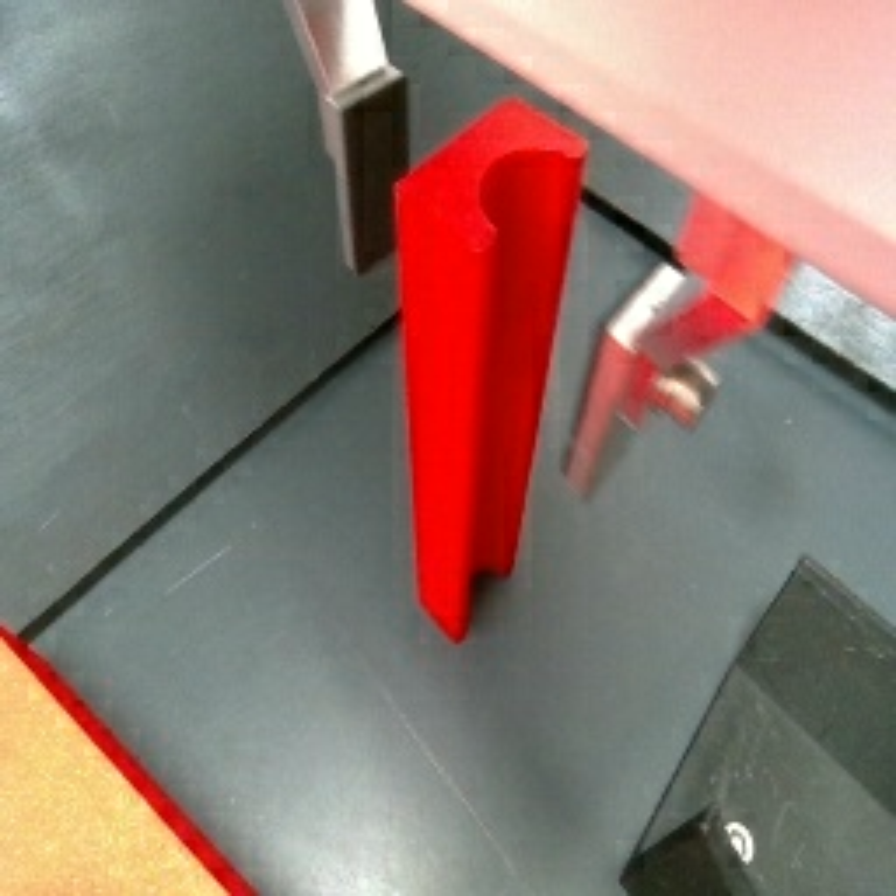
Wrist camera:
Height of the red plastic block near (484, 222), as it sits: 148 mm
